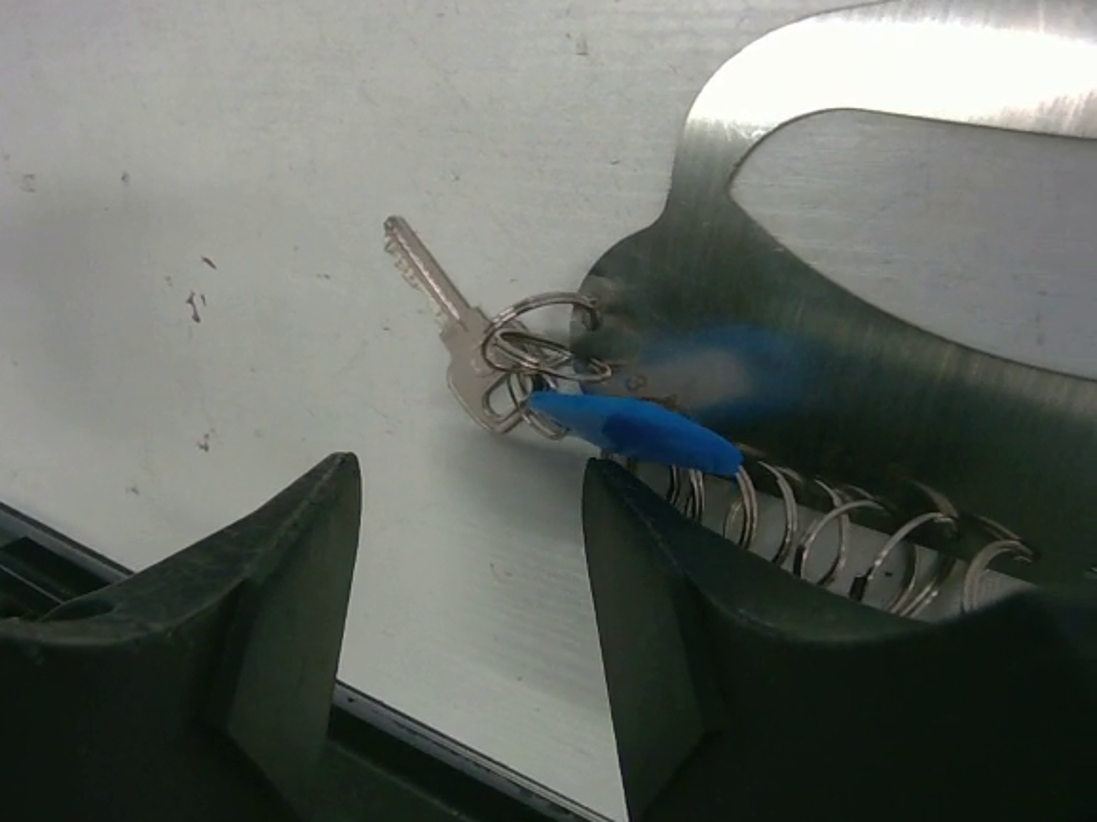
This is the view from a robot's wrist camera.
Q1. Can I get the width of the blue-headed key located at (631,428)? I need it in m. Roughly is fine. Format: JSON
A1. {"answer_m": 0.01}

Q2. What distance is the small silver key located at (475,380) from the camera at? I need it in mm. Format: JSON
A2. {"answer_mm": 166}

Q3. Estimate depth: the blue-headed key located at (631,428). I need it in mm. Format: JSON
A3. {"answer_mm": 135}

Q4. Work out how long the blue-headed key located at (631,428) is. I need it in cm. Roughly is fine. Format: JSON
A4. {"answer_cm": 4}

